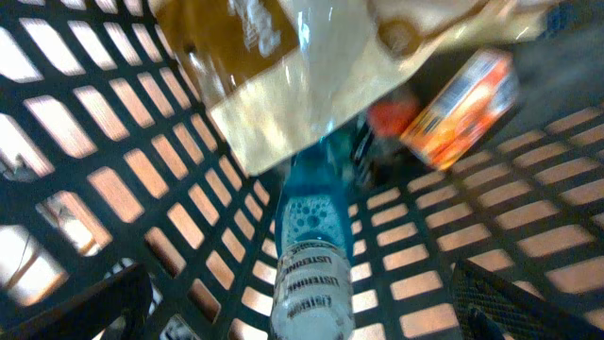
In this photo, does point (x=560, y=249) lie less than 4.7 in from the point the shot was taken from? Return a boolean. False
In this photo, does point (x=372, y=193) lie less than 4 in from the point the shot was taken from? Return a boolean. False
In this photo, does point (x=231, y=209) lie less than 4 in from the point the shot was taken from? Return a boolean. False
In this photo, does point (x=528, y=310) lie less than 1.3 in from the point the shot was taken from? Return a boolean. False
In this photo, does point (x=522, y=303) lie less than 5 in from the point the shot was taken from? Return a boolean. True
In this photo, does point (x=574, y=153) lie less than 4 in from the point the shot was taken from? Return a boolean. False
